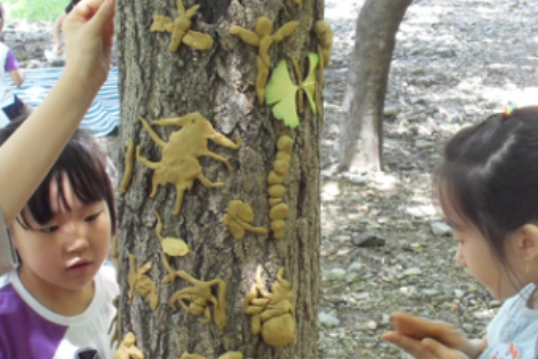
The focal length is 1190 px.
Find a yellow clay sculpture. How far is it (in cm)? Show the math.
Pixel: (184, 153)
Endpoints: (153, 196), (207, 119)
Span in pixels = sqrt((207 - 153)**2 + (196 - 119)**2) = 94 px
Actual span ~ 11.0 cm
Depth = focal length * actual span / span in pixels = 1190 * 11.0 / 94 = 139.3 cm
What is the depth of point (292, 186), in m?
1.440
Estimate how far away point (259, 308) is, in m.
1.440
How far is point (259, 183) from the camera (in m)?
1.411
